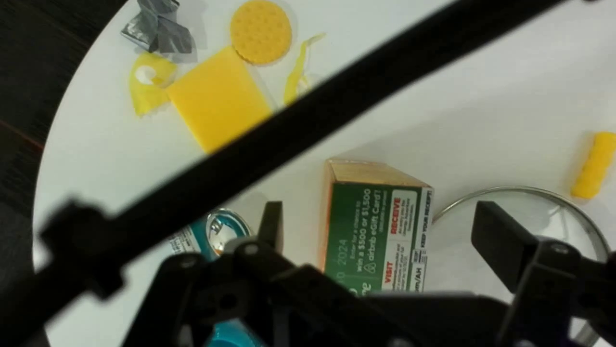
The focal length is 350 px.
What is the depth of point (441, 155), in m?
0.286
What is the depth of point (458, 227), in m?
0.291
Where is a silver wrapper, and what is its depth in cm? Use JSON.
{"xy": [160, 31], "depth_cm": 26.6}
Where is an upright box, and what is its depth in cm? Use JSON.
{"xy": [367, 232], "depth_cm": 17.2}
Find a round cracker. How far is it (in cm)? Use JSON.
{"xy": [261, 31], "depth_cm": 27.4}
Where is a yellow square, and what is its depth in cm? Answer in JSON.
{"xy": [219, 101], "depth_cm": 28.2}
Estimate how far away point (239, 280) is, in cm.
11.1
